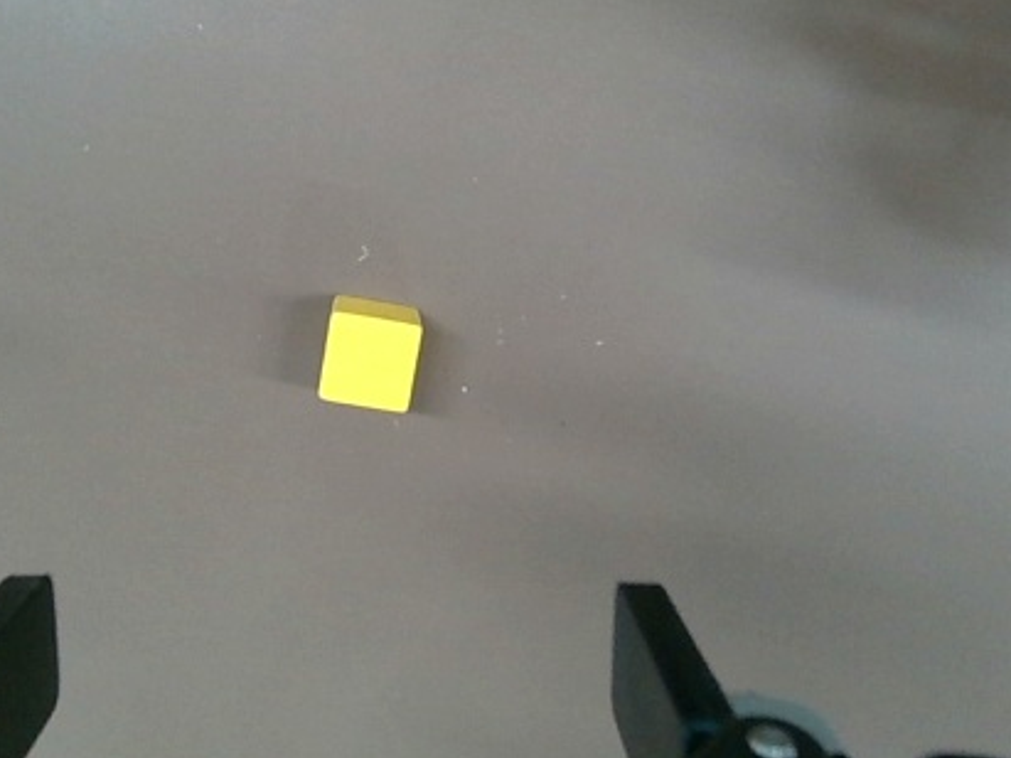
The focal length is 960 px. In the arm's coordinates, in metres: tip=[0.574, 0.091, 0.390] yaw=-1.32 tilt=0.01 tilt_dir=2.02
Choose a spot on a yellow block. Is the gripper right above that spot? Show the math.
Yellow block: at (377, 335)
Spot straight below the gripper: (391, 282)
Gap right in the image: about -0.007 m
Gap up in the image: about -0.021 m
Image right, in the arm's axes = (cos(yaw), sin(yaw)) = (cos(-1.32), sin(-1.32)) = (0.248, -0.969)
Image up, in the arm's axes = (-sin(yaw), cos(yaw)) = (0.969, 0.248)
Move = gap right * image right + gap up * image up = -0.007 * (0.248, -0.969) + (-0.021) * (0.969, 0.248) = (-0.022, 0.002) m
Goal = tip + move = (0.574, 0.091) + (-0.022, 0.002) = (0.552, 0.093) m
Length of the move = sqrt((-0.022)^2 + 0.002^2) = 0.022 m
Lined up (within 0.02 m)? 0.022 >= 0.02, so no
